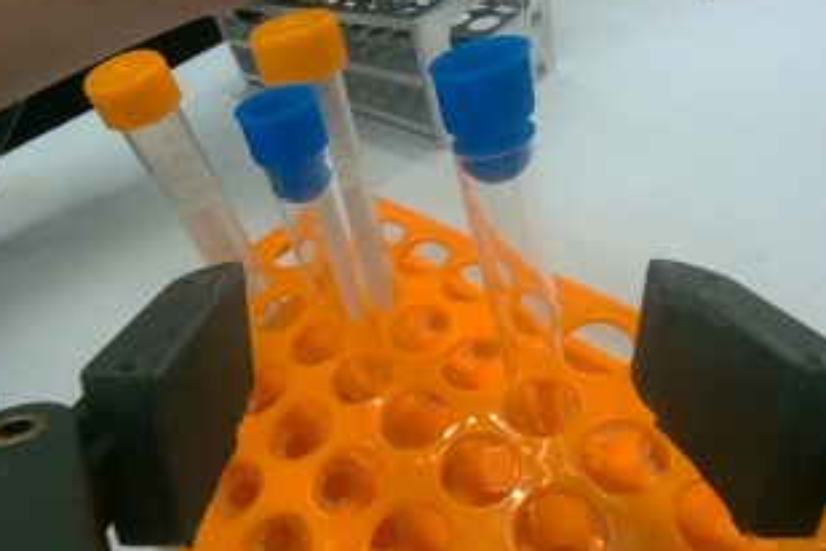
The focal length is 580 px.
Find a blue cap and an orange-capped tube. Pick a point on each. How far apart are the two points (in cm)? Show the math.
Blue cap: at (279, 119), depth ≈ 10.6 cm
Orange-capped tube: at (134, 92), depth ≈ 13.8 cm
Gap across the image ≈ 4.5 cm
Depth gap = 13.8 - 10.6 = 3.2 cm
Straight-line distance = √(gap across the image² + depth gap²) = √(4.5² + 3.2²) = 5.5 cm
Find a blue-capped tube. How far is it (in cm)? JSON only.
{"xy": [479, 73], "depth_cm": 8.7}
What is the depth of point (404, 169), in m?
0.328
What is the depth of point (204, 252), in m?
0.180
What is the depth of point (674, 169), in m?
0.265
